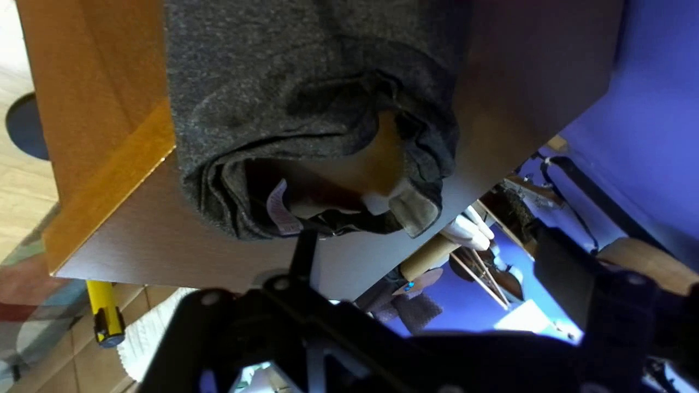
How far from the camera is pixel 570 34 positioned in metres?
0.317

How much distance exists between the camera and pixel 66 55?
0.961 ft

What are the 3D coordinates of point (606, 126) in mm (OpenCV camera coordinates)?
(342, -98, 539)

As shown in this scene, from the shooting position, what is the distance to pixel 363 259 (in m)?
0.452

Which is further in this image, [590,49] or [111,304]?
[111,304]

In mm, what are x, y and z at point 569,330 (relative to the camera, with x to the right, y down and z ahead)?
(1522, 922, 2812)

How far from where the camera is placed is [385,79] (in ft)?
0.639

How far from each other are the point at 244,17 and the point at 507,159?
1.160 ft

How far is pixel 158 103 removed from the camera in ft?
0.732

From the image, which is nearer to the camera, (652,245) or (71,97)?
(71,97)

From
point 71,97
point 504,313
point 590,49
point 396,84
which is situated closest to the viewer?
point 396,84

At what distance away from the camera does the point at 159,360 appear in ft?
0.283

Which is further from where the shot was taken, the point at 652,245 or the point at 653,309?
the point at 652,245

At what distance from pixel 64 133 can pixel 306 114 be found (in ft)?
0.626

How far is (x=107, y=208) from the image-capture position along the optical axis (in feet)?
0.721

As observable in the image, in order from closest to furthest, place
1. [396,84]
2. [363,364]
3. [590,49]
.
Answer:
[363,364] < [396,84] < [590,49]

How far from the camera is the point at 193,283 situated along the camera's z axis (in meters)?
0.308

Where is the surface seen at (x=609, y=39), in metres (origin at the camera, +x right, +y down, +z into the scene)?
(0.226, -0.142, 0.353)

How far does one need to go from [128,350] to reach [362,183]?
2320mm

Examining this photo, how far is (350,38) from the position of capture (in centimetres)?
17.5

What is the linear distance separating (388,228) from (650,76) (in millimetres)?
292

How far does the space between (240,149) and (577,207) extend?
718 mm

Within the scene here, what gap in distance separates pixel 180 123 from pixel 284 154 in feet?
0.166
